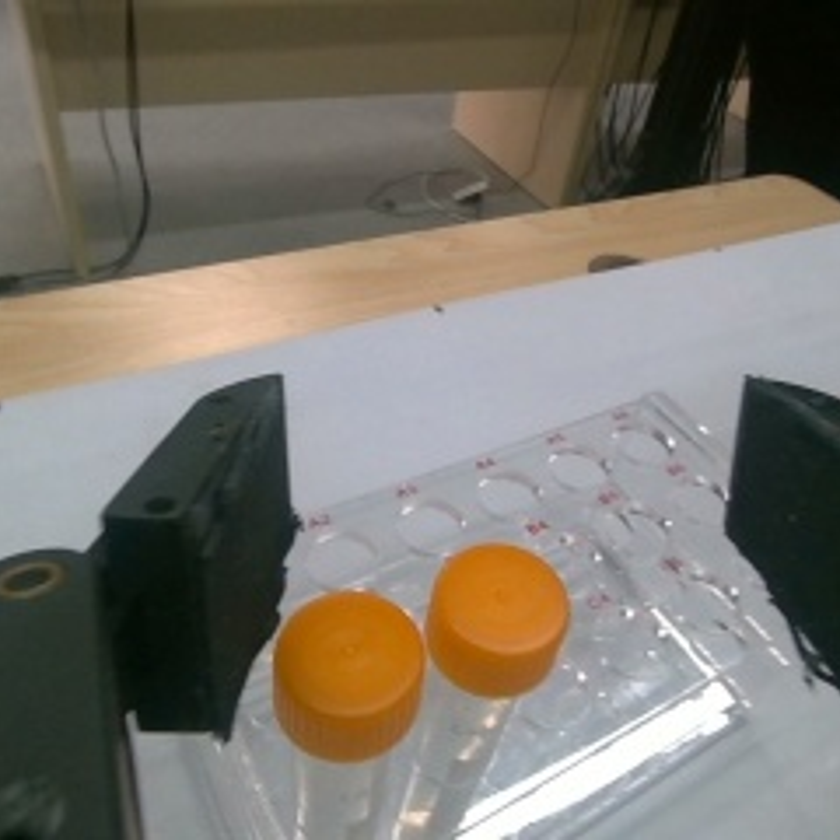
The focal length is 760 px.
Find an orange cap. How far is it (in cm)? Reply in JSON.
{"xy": [348, 649], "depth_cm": 10.2}
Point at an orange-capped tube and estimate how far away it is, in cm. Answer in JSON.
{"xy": [498, 603], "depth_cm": 11.1}
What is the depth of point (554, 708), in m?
0.156
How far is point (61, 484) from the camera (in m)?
0.269
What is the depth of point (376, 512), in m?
0.187
